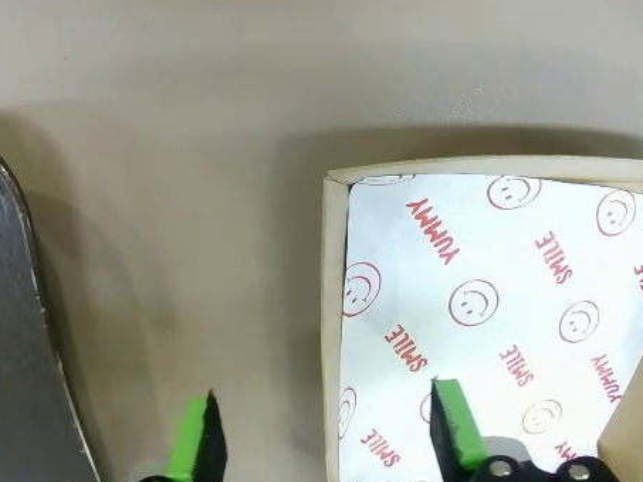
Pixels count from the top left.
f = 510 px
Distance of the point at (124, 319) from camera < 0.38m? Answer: yes
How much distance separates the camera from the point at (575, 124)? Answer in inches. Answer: The distance between the lens and the point at (575, 124) is 6.0in.
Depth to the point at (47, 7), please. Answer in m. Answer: The distance between the lens and the point at (47, 7) is 0.136m.
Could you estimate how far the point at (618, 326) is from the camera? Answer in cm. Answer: Along the camera's viewing axis, the point at (618, 326) is 17.6cm out.
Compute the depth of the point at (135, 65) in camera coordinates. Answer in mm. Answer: The camera sees the point at (135, 65) at a depth of 144mm.
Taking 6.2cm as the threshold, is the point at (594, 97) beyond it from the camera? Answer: yes
